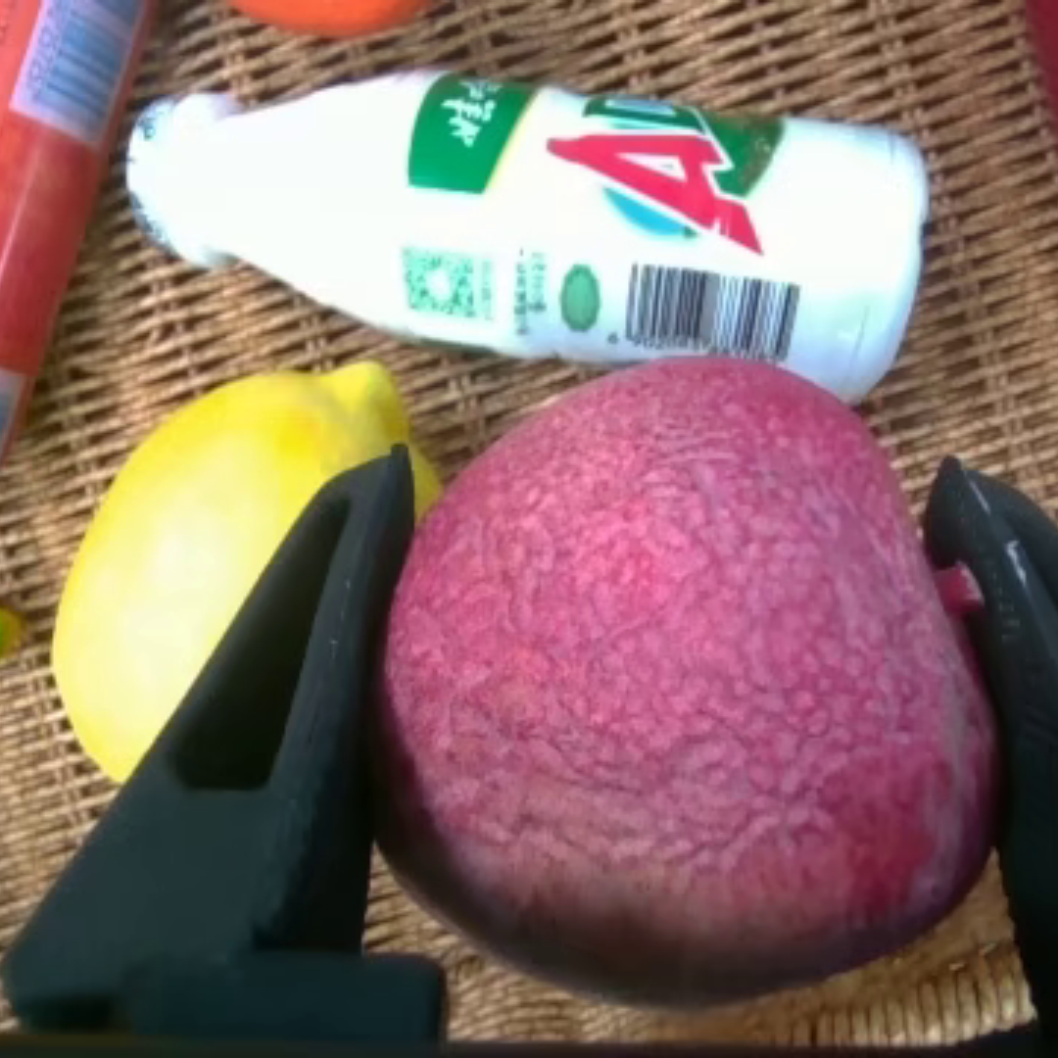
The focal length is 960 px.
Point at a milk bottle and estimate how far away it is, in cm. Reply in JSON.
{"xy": [542, 218], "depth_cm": 16.2}
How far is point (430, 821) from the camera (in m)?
0.092
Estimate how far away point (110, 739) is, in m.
0.161
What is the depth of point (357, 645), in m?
0.100
